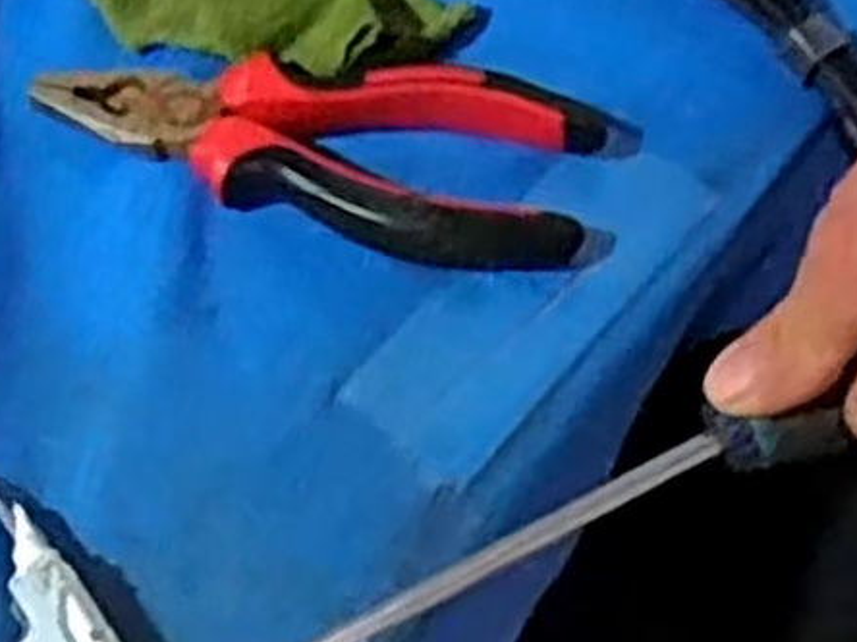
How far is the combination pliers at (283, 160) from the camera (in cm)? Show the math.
Edge pixels: (50, 113), (582, 222)
Real size parallel to the image plane ≈ 14.9 cm
Apparent size = √((582 - 50)² + (222 - 113)²) = 543 px
Focal length ≈ 1490 px
Distance = focal length × real size / apparent size = 1490 × 14.9 / 543 = 40.9 cm
